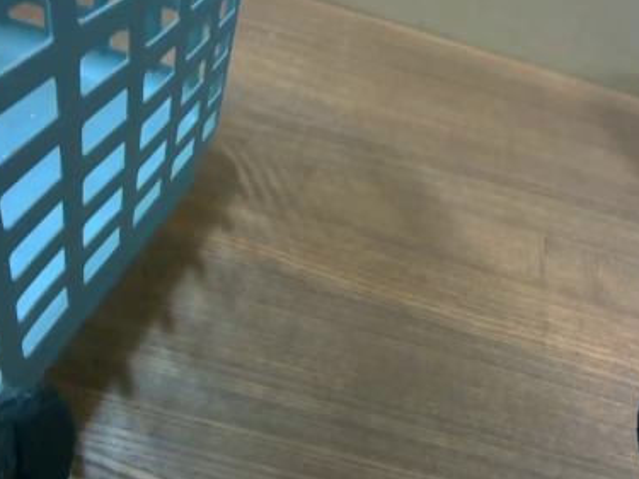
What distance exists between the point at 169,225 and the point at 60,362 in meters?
0.095

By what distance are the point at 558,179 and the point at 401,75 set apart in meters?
0.168

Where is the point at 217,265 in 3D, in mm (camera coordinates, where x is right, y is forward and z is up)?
(-54, 304, -14)

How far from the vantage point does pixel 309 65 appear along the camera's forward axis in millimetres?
476

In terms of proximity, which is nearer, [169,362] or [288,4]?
[169,362]

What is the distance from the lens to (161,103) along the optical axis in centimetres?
22.2

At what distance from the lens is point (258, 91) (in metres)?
0.435

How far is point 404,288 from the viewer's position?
0.313 meters

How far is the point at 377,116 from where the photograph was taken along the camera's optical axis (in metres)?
0.437

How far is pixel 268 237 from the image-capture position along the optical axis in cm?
32.3

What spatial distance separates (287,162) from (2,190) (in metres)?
0.240

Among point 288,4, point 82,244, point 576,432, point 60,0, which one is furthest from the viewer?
point 288,4

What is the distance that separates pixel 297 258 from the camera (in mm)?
316

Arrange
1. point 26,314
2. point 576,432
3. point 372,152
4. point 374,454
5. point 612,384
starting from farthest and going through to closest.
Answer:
point 372,152
point 612,384
point 576,432
point 374,454
point 26,314

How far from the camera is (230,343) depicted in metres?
0.271

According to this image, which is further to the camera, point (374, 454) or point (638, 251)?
point (638, 251)

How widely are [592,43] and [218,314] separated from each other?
0.477 meters

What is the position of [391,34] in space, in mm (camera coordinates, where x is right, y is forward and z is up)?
(73, 550, 208)

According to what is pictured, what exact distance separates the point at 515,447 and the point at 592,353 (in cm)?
8.3

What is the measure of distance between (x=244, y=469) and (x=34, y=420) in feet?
0.521

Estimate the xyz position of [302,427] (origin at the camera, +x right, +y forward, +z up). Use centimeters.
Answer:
(-0.7, 24.6, -8.2)

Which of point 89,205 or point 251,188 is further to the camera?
point 251,188

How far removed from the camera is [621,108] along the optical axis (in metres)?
0.523
